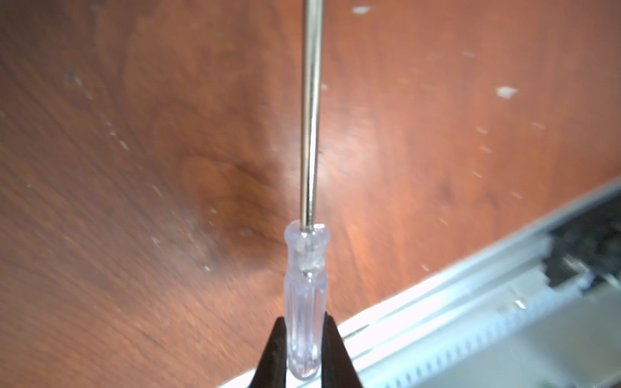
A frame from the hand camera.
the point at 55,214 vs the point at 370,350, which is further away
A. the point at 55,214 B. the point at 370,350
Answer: B
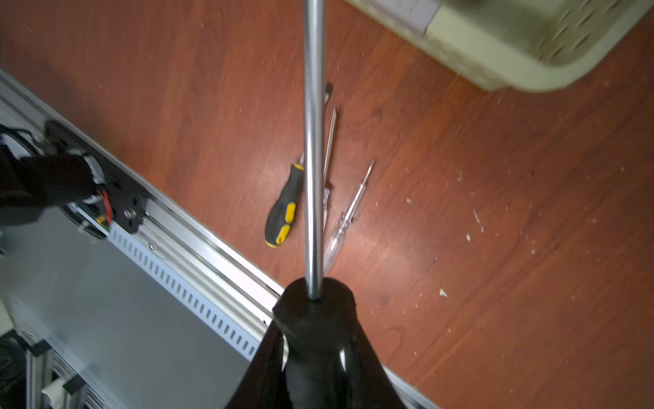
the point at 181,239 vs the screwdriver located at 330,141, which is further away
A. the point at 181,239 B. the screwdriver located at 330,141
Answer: A
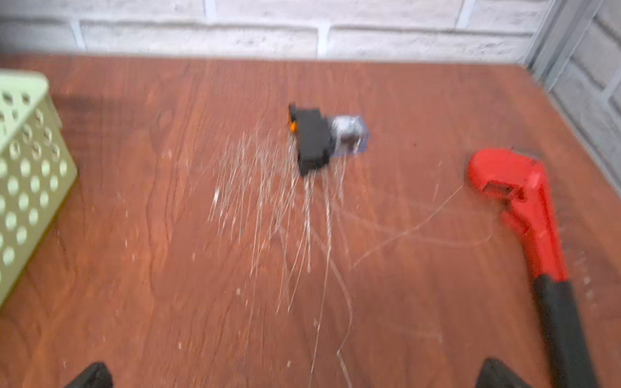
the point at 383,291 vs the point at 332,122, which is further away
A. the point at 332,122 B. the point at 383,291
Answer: A
